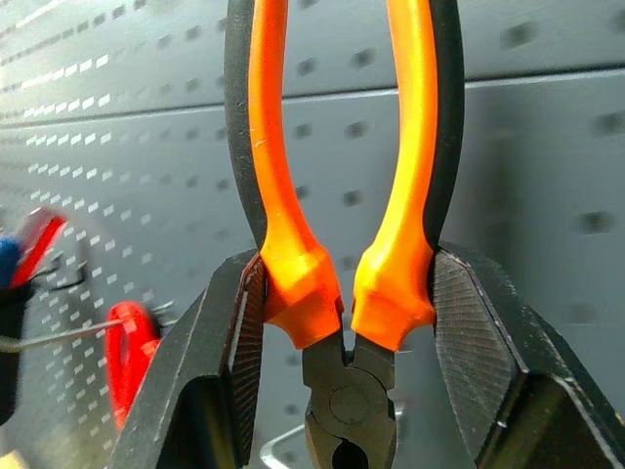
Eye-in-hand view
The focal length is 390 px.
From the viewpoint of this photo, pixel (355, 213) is 0.149 metres away.
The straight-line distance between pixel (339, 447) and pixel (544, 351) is 0.057 metres.
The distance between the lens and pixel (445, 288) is 0.083 metres.
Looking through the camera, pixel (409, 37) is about 0.074 metres away.
